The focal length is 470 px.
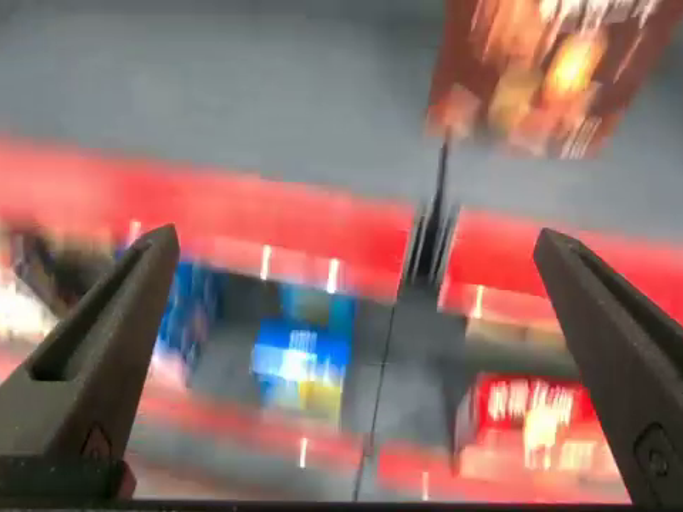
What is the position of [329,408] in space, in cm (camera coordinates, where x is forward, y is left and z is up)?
(56.7, 1.5, -18.7)

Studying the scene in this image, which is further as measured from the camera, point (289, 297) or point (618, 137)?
point (289, 297)

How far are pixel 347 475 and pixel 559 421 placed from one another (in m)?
0.297

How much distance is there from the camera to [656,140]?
24.6cm

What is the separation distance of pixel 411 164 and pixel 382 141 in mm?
23

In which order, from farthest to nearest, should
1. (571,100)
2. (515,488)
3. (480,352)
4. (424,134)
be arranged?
(480,352)
(515,488)
(424,134)
(571,100)

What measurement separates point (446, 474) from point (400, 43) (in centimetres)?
48.2

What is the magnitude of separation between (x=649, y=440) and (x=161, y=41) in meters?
0.333

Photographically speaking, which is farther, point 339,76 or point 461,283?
point 339,76

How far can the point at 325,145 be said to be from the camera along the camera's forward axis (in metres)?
0.246

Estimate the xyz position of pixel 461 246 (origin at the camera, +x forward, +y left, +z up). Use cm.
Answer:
(22.0, -5.6, 0.4)

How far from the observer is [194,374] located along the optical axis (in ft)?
1.991

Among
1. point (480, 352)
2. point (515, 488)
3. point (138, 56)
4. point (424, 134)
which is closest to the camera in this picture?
point (424, 134)

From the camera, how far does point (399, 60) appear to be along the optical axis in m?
0.297

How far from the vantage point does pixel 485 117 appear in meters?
0.236

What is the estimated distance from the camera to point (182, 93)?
0.893 feet

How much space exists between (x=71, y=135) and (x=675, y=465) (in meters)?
0.284

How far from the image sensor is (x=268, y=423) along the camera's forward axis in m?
0.577

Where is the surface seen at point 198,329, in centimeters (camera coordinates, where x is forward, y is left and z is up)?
(60.1, 18.7, -9.6)

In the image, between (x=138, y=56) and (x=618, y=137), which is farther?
(x=138, y=56)

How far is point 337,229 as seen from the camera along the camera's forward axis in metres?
0.231

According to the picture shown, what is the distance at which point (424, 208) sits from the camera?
0.731ft

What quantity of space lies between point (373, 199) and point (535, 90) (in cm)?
9.1
